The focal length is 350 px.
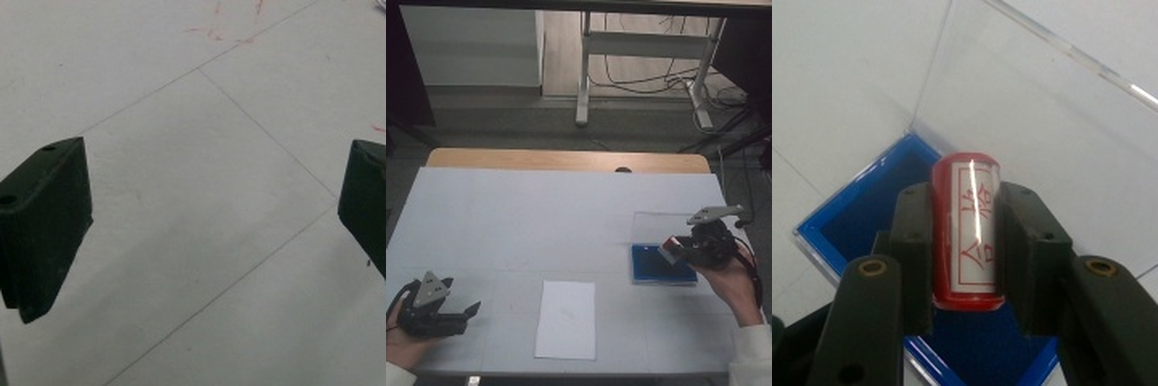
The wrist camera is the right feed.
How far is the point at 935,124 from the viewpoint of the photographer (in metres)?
0.221

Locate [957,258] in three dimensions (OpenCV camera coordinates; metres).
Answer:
(-0.002, 0.017, 0.089)

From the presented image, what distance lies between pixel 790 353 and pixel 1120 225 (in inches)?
7.47

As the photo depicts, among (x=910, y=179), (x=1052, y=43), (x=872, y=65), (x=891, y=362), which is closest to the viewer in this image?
(x=891, y=362)

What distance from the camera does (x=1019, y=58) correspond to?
25.0 cm

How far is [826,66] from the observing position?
0.763 feet

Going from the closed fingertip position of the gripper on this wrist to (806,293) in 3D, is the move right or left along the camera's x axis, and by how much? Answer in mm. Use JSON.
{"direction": "left", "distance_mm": 80}

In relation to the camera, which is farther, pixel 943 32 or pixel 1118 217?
pixel 943 32

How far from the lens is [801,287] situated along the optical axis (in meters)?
0.174

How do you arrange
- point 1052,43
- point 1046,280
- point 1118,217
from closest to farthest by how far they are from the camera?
point 1046,280 < point 1118,217 < point 1052,43

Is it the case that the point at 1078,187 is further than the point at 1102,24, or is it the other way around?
the point at 1102,24

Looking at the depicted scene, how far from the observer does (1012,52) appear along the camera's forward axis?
25.1 cm

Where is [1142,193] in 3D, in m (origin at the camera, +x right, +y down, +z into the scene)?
(0.105, 0.000, 0.217)

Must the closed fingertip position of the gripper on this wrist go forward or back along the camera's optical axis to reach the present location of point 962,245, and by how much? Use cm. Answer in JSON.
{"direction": "back", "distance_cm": 2.3}

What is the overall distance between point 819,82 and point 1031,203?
19.3 cm

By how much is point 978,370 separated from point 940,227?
0.094 m

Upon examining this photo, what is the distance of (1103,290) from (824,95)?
213 millimetres

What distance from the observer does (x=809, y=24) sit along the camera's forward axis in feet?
0.809

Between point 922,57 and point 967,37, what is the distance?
37 millimetres

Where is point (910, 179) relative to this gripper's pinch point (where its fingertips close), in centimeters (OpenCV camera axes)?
(-2.8, -1.4, 7.6)

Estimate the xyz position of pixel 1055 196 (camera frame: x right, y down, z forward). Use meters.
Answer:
(0.052, 0.002, 0.210)

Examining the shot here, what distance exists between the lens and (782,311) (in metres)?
0.169

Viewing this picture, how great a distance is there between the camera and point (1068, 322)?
0.074 m

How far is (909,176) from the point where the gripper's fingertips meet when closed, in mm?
84

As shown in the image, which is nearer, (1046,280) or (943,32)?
(1046,280)

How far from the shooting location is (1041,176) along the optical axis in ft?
0.703
